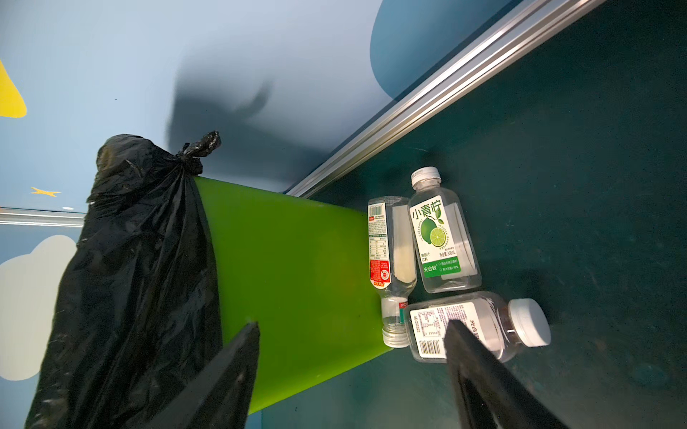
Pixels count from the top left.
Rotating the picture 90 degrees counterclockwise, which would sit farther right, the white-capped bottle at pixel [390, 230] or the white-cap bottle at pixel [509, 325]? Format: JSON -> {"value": "the white-cap bottle"}
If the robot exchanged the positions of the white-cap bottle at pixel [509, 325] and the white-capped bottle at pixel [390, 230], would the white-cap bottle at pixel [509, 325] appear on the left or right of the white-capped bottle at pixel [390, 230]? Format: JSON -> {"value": "left"}
